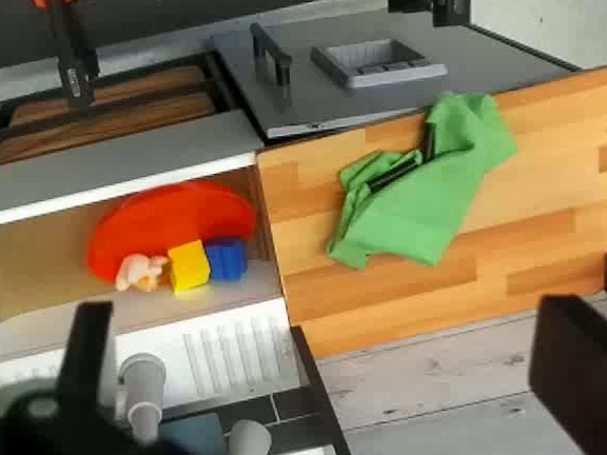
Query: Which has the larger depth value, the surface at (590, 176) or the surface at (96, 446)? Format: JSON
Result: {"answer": "surface at (590, 176)"}
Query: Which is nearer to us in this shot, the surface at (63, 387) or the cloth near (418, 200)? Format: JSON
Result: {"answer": "surface at (63, 387)"}
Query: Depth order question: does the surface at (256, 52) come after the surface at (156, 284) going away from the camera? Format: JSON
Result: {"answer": true}
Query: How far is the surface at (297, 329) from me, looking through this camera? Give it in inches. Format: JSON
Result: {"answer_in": 33.0}
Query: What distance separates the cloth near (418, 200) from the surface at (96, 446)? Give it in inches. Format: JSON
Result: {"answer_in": 26.2}
